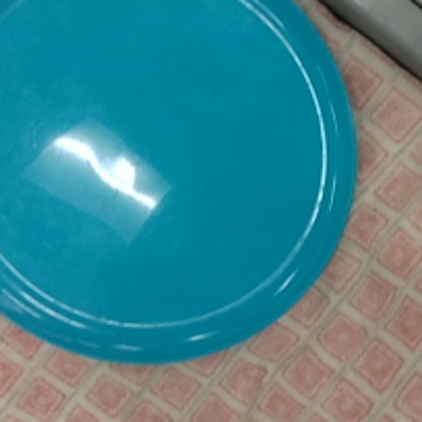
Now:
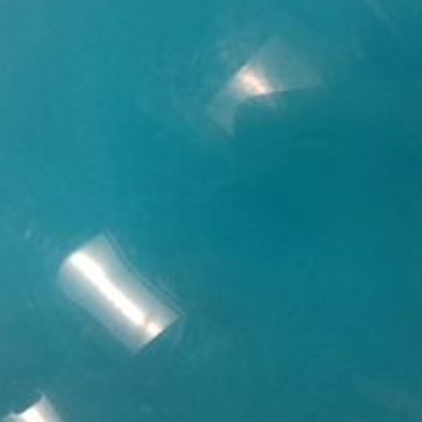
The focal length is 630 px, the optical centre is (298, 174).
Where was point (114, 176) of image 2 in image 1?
[187, 135]
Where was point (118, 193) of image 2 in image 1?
[189, 141]
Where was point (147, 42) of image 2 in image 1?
[199, 87]
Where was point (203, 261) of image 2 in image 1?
[225, 159]
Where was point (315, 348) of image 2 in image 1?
[268, 180]
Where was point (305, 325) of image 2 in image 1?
[264, 173]
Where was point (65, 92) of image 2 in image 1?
[165, 108]
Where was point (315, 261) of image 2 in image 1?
[266, 151]
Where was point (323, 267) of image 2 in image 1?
[268, 152]
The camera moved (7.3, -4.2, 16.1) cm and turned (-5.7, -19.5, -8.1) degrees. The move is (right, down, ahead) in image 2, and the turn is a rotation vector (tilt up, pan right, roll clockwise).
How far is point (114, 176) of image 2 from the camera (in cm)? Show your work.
Match in image 1: (187, 135)
Lens distortion: small
Without the rotation = (187, 135) rotated by (5.7, 19.5, 8.1) degrees = (414, 71)
Shift in x = 414 - 114 = 300 px
Pixels from centre = 414 - 298 = 116 px
Depth = (focal length * move right - pixels from centre * move ahead) / shift = (630 * 7.3 - 116 * 16.1) / 300 = (4599 - 1867.6) / 300 = 2731.4 / 300 = 9.1 cm
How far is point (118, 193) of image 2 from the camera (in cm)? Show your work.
Match in image 1: (189, 141)
Lens distortion: small
Without the rotation = (189, 141) rotated by (5.7, 19.5, 8.1) degrees = (415, 77)
Shift in x = 415 - 118 = 297 px
Pixels from centre = 415 - 298 = 117 px
Depth = (focal length * move right - pixels from centre * move ahead) / shift = (630 * 7.3 - 117 * 16.1) / 297 = (4599 - 1883.7) / 297 = 2715.3 / 297 = 9.1 cm
